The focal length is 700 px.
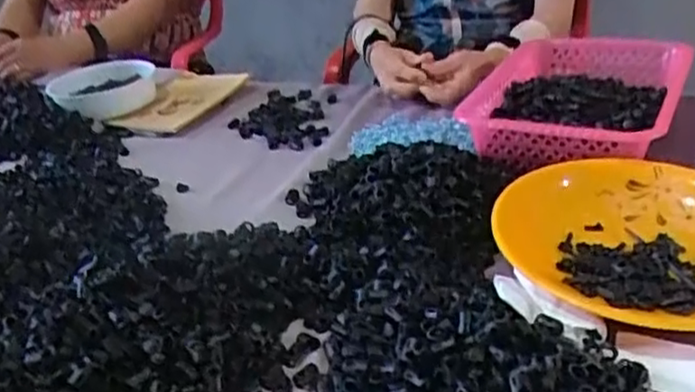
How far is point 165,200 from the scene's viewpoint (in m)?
0.82

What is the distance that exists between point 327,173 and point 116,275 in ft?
0.97

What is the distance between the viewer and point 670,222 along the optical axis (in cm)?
64.9

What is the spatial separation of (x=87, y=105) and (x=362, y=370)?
70.8 cm

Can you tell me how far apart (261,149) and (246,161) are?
0.107 feet

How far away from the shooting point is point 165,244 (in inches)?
24.44

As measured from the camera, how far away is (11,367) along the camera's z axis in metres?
0.48

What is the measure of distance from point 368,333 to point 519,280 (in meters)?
0.13

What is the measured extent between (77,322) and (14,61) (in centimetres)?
89.4

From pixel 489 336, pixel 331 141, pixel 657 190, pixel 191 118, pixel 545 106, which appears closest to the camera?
pixel 489 336

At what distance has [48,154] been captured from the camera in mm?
897

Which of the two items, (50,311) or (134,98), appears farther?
(134,98)

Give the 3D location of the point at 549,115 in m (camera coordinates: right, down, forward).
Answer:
(0.226, -0.091, 0.783)

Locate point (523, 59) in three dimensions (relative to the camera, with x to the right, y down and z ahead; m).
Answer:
(0.250, -0.194, 0.989)

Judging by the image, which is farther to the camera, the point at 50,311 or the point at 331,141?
the point at 331,141

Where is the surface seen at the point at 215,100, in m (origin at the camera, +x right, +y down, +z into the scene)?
(-0.197, -0.142, 1.038)

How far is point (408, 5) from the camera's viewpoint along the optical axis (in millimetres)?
1228

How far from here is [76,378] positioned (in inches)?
18.56

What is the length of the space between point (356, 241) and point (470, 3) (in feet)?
2.15

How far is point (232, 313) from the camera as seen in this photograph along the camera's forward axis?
0.56 m

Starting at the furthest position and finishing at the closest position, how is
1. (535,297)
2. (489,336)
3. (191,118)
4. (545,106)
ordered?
(191,118), (545,106), (535,297), (489,336)

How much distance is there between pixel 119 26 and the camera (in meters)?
1.45

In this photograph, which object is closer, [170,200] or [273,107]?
[170,200]
